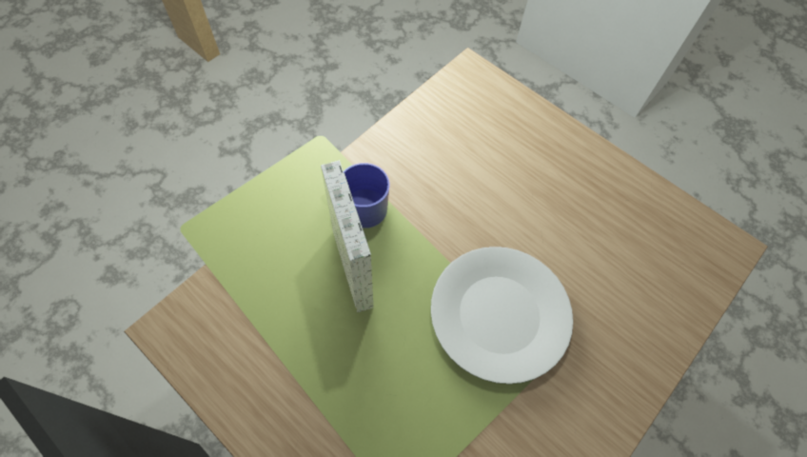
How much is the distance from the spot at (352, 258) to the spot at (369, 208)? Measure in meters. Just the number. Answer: 0.225
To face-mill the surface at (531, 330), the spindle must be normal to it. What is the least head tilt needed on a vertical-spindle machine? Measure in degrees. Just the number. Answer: 0
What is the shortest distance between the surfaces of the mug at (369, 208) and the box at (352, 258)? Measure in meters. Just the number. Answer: 0.007
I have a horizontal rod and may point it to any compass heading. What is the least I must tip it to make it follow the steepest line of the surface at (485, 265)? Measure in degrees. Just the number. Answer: 20
